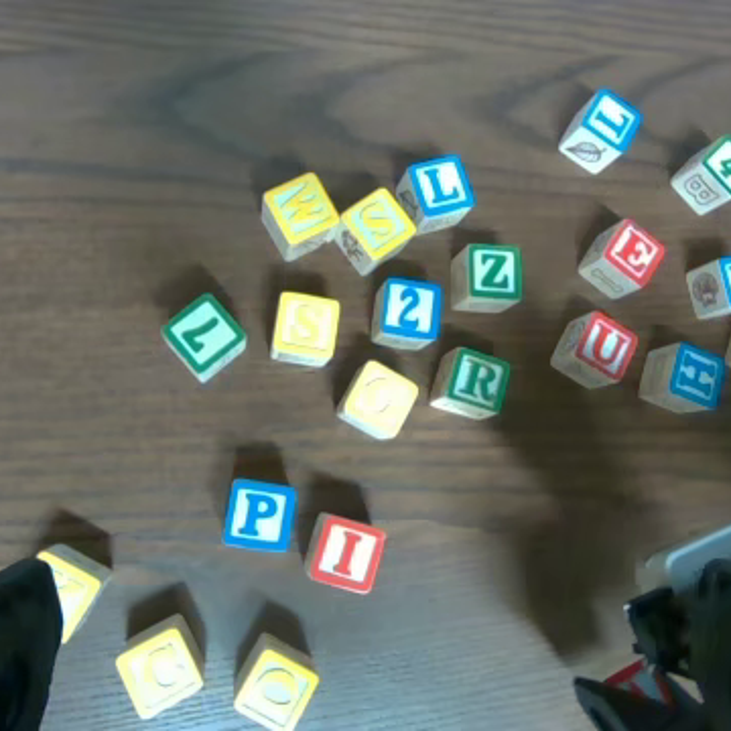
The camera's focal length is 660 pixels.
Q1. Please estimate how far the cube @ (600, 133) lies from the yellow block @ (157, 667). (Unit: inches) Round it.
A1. Close to 14 inches.

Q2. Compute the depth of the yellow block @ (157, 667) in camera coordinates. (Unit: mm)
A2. Its depth is about 291 millimetres.

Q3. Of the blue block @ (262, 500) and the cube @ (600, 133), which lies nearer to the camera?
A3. The blue block is nearer.

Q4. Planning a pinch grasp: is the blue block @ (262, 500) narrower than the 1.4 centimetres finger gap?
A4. nope

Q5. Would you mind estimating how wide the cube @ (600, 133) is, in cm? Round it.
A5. About 3 centimetres across.

